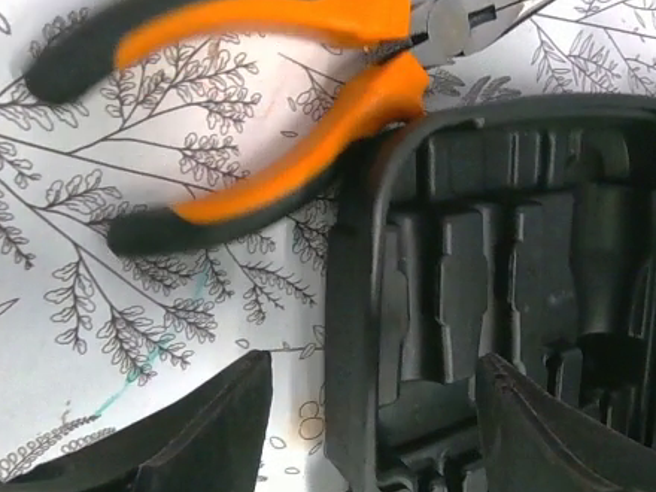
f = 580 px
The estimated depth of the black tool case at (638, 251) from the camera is 21.9cm.
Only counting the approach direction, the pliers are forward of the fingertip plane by 6.5cm.
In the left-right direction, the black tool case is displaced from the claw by 10.0cm to the right.
